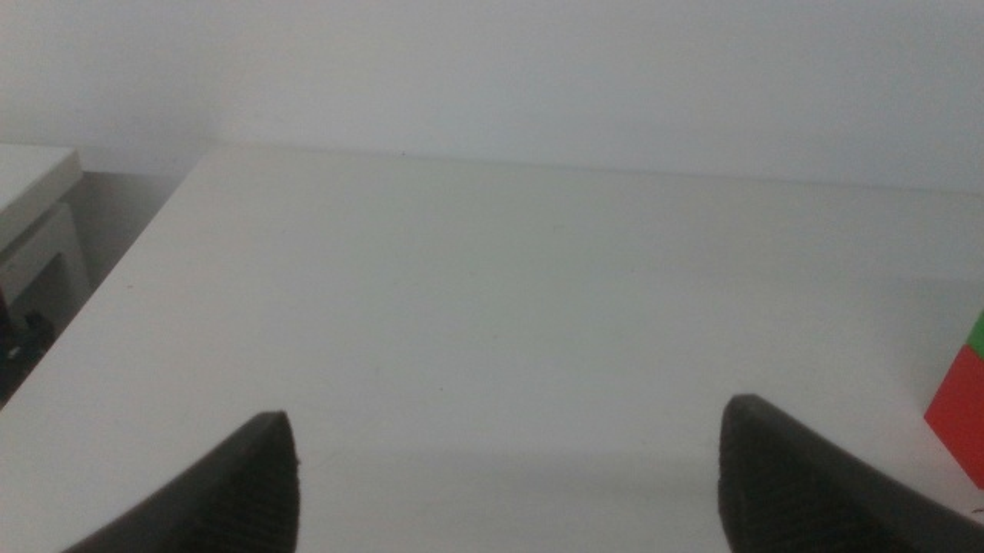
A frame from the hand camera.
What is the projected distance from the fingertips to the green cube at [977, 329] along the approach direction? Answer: 204mm
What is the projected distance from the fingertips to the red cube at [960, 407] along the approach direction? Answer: 188mm
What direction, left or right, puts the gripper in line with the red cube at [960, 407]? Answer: right
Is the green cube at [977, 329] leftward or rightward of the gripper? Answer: right
